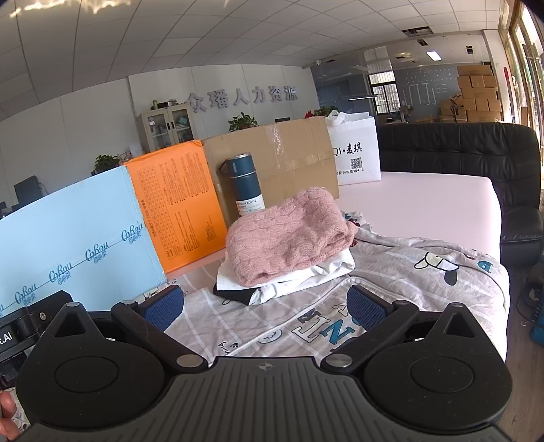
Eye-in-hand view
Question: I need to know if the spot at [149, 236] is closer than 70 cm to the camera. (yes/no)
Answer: Yes.

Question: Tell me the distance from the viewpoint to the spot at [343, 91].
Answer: Approximately 561.8 cm.

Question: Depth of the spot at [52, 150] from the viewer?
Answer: Looks like 266.5 cm.

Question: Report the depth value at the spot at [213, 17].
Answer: About 224.0 cm.

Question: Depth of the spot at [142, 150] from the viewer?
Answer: About 355.4 cm.

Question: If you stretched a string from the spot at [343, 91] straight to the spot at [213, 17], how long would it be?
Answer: Around 440.3 cm.

